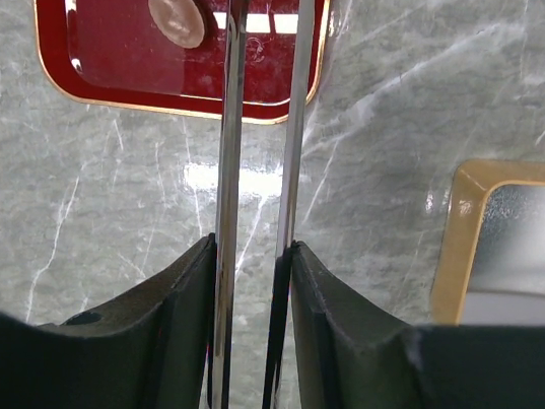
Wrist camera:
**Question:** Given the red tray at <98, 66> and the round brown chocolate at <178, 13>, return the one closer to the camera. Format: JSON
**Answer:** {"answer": "round brown chocolate"}

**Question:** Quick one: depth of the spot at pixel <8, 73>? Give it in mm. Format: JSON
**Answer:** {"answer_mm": 261}

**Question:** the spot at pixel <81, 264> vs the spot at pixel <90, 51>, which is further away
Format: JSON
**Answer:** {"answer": "spot at pixel <81, 264>"}

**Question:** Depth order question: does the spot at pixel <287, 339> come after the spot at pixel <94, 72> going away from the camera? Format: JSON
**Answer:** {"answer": true}

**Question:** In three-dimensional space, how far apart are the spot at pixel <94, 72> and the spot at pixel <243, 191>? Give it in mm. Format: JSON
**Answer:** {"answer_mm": 120}

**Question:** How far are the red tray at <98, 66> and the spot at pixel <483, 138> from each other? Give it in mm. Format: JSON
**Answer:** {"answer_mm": 238}

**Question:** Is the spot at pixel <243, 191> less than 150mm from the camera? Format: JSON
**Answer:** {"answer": false}

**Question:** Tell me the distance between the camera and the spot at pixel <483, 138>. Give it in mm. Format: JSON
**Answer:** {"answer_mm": 230}

